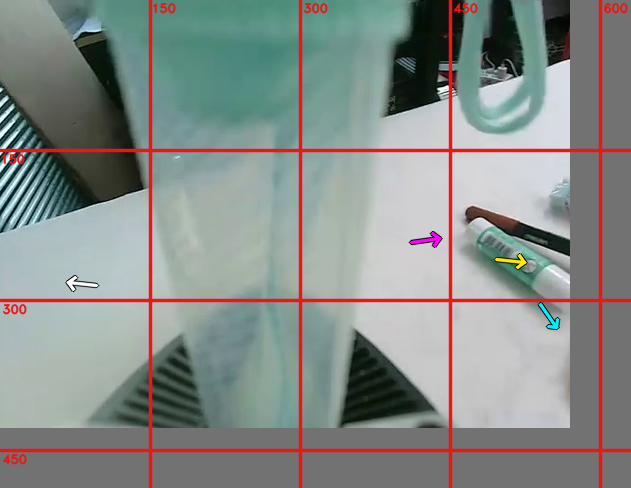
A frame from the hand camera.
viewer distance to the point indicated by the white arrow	0.328 metres
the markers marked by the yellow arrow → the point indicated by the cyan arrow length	0.039 metres
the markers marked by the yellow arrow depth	0.255 metres
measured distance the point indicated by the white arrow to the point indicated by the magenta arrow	0.275 metres
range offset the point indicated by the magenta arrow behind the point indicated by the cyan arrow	0.055 metres
